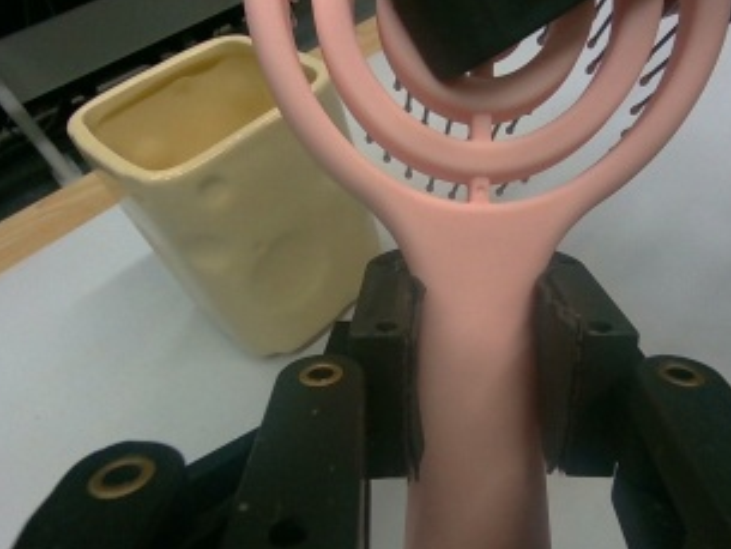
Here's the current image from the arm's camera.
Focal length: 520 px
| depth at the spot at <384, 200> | 7.8 centimeters |
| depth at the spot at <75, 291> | 31.8 centimeters |
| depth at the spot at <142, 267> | 32.0 centimeters |
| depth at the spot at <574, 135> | 7.4 centimeters |
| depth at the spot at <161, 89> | 22.9 centimeters |
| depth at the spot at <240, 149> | 17.6 centimeters |
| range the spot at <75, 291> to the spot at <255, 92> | 16.7 centimeters |
